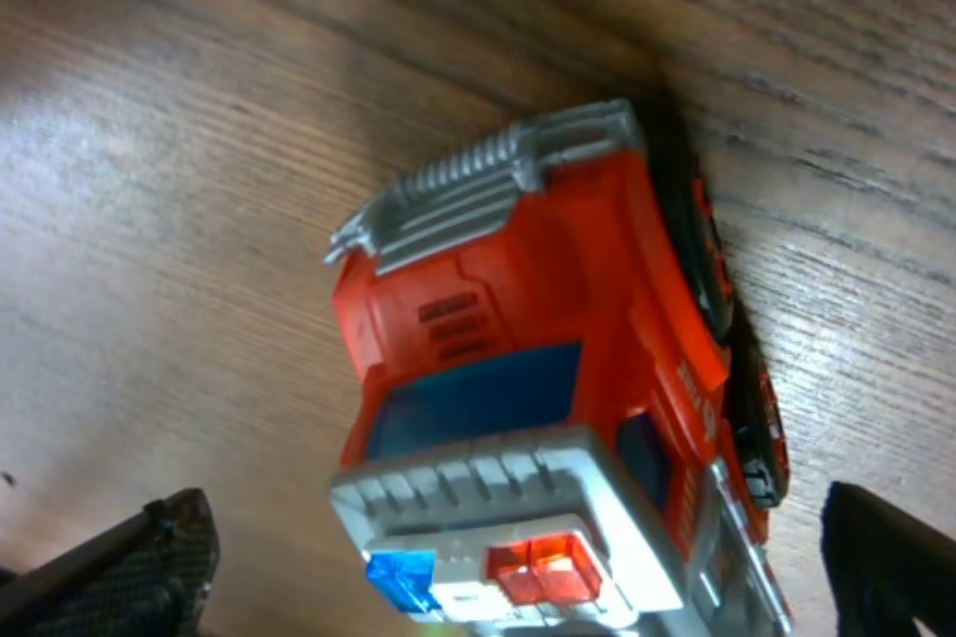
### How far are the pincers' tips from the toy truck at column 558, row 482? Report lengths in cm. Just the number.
3.4

